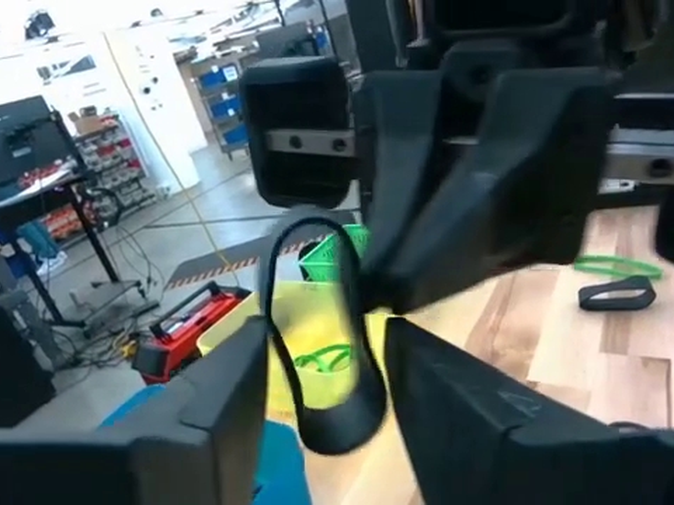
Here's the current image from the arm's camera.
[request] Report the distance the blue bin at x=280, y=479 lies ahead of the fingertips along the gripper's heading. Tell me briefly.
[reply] I'd say 112 mm.
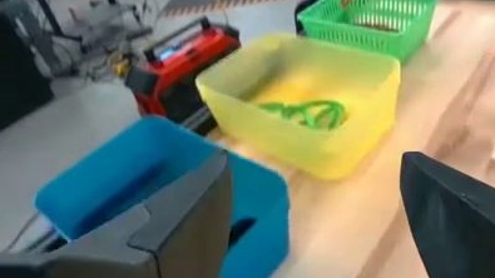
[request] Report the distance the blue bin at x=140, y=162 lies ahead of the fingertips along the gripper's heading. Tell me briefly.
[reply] I'd say 252 mm.
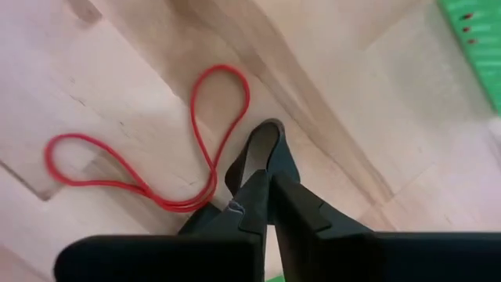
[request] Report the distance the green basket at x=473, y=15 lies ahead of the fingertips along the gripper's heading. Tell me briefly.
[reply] I'd say 38 mm.
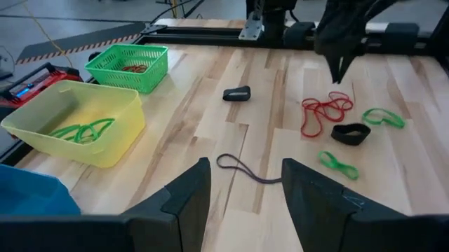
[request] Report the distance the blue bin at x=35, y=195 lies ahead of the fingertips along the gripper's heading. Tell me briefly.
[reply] I'd say 169 mm.
